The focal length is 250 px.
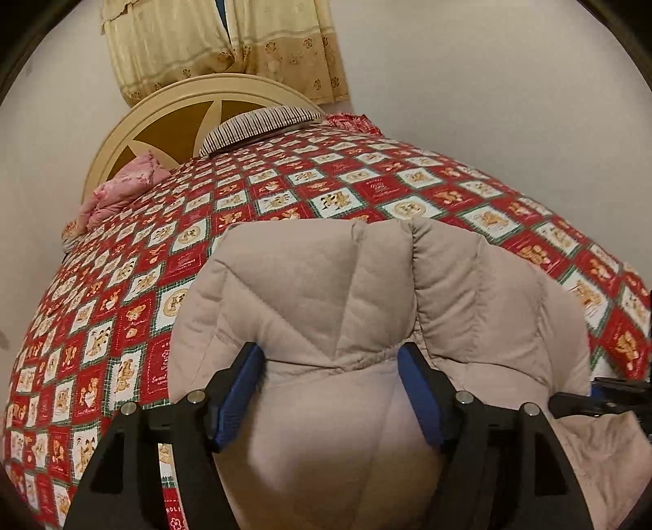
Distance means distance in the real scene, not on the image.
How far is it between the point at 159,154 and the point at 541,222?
69.79 inches

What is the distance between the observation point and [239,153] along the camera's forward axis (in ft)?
3.20

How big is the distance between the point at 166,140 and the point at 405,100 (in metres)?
1.64

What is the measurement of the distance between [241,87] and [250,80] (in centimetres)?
7.1

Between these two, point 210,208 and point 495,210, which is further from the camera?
point 210,208

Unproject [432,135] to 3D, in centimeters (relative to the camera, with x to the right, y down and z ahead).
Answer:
(71.1, -101.3, 139.5)

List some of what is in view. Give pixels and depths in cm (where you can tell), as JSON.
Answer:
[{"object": "red patterned bedspread", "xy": [122, 326], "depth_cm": 29.9}, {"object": "striped pillow", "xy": [261, 126], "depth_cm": 104.7}, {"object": "puffy beige quilted jacket", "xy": [326, 285]}, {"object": "round cream headboard", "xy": [170, 106], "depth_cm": 99.5}]

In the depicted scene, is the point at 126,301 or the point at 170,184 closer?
the point at 126,301

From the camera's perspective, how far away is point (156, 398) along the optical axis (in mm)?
211

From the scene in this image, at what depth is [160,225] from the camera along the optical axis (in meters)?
0.55

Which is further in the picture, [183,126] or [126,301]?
[183,126]

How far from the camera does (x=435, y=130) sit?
1.35 m

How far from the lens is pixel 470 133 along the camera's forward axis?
3.678ft

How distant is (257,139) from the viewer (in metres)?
1.08

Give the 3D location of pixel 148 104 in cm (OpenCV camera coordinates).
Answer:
(-106.0, -106.1, 90.8)

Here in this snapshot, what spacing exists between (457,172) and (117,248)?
920mm

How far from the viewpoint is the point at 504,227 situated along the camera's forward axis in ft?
1.06

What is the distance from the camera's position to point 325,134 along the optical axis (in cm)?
94.0
